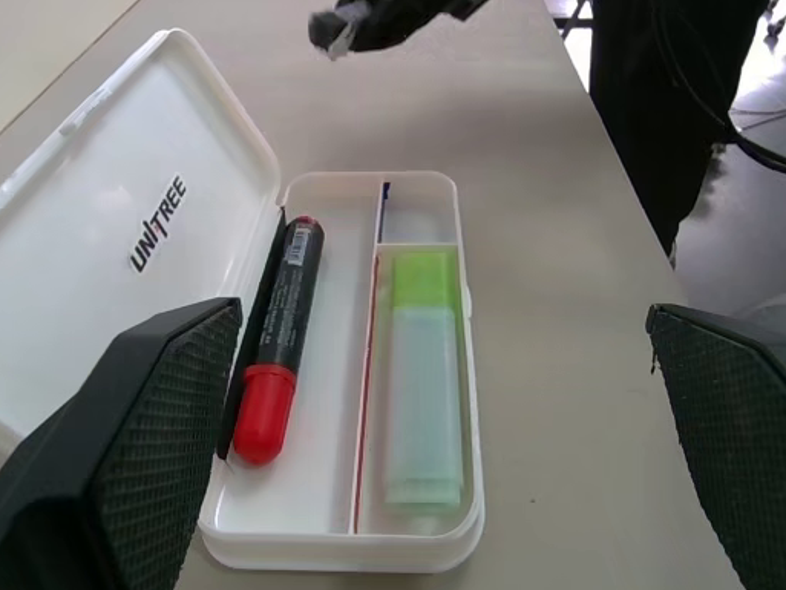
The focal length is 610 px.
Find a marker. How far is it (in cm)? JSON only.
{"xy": [271, 377], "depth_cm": 21.0}
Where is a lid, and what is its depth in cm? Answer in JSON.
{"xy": [141, 212], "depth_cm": 20.0}
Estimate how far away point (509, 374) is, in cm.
22.6
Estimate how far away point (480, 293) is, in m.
0.259
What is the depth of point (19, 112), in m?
0.379
